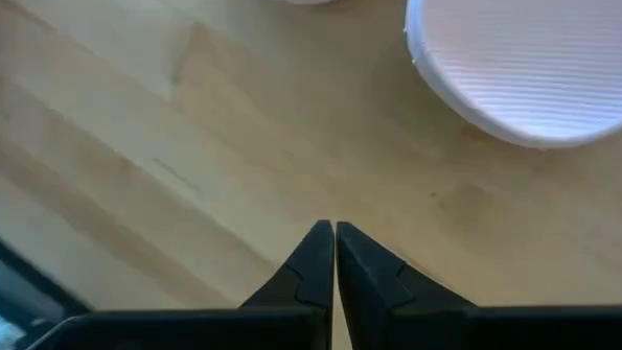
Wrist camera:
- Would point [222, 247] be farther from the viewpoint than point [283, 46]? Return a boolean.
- true
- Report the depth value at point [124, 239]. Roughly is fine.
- 22 centimeters
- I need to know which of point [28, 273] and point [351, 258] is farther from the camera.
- point [28, 273]
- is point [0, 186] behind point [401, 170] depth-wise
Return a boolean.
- true
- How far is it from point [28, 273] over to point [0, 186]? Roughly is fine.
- 8 centimeters
